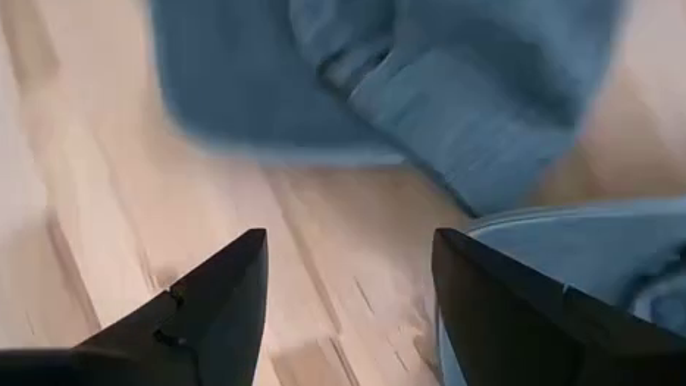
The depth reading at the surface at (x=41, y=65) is 25.4 cm.
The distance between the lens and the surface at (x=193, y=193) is 25.3 cm.
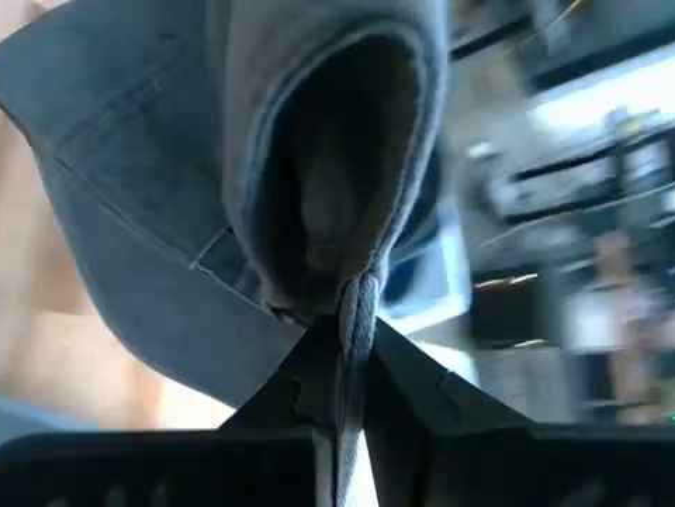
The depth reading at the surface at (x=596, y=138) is 372.4 cm.
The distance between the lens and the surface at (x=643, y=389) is 298.3 cm.
